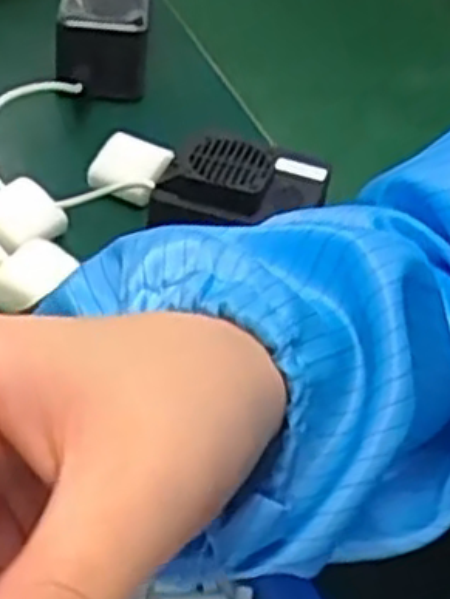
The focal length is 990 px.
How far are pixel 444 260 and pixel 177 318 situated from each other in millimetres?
137

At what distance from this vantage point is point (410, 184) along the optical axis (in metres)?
0.334

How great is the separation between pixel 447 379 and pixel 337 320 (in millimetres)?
45

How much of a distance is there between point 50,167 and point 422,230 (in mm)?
319

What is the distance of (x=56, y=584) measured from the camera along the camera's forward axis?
15.0 centimetres

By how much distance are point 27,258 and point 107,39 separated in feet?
0.602

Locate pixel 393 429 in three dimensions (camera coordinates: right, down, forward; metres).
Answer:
(0.039, 0.031, 0.238)

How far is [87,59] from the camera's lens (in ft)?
1.889

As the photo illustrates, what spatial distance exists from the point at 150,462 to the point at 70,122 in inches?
17.24

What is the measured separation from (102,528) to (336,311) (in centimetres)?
12.3

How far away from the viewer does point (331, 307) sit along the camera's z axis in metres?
0.266

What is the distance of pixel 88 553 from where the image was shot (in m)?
0.155

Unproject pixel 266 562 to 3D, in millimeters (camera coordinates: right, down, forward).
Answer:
(9, 60, 226)

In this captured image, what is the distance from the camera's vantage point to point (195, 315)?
223 mm

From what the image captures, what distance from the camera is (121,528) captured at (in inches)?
6.30

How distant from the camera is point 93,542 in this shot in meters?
0.156

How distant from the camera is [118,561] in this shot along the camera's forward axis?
15.7cm

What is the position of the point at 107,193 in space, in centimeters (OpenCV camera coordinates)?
(-5.9, -5.3, 49.4)
